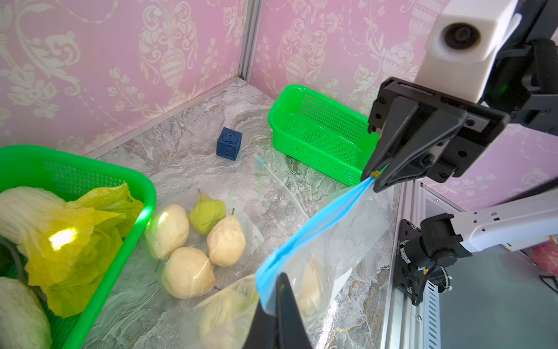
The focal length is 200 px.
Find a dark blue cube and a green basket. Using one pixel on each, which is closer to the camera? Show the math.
Dark blue cube: pixel (229, 140), depth ≈ 51.4 cm
Green basket: pixel (320, 131), depth ≈ 71.8 cm
Depths: 51.4 < 71.8
Answer: dark blue cube
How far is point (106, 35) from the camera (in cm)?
36.6
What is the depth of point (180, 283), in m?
0.303
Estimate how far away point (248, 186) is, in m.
0.509
